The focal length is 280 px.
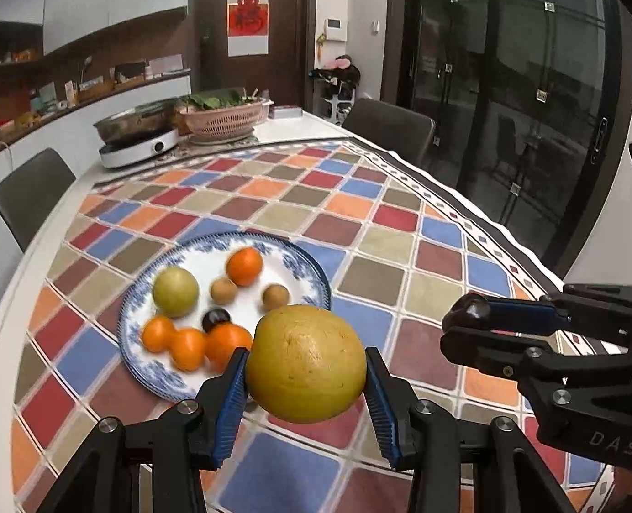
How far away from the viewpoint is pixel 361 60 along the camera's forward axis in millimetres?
1770

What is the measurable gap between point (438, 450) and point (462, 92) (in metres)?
1.73

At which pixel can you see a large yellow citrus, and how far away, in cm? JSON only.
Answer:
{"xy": [306, 363], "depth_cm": 8.8}

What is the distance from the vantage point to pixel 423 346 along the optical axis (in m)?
0.24

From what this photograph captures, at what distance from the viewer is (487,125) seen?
3.771 feet

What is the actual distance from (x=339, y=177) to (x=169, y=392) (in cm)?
46.3

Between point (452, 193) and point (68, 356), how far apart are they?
2.192ft

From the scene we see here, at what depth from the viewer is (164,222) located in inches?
15.39

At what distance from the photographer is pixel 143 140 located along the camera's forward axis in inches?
23.25

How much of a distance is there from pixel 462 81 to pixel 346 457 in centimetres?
174.5

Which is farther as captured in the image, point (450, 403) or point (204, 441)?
point (450, 403)

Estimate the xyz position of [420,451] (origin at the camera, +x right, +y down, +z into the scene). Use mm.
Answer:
(30, 53, 60)

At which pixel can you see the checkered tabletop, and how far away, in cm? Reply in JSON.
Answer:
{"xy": [400, 228], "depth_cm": 39.6}

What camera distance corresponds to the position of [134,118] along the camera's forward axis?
1.774ft

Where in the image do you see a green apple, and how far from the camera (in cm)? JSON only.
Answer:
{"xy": [176, 291], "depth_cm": 23.3}

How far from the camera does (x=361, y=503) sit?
135mm

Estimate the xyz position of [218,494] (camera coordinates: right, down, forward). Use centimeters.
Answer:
(-6.6, 16.3, 13.3)

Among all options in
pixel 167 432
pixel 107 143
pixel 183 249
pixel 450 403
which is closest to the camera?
pixel 167 432

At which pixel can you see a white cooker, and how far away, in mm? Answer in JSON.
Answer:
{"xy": [139, 149], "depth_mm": 583}

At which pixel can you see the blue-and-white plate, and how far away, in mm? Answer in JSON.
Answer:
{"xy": [309, 265], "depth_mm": 301}

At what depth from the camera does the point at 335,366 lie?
0.09 metres

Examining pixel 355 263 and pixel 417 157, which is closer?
pixel 355 263
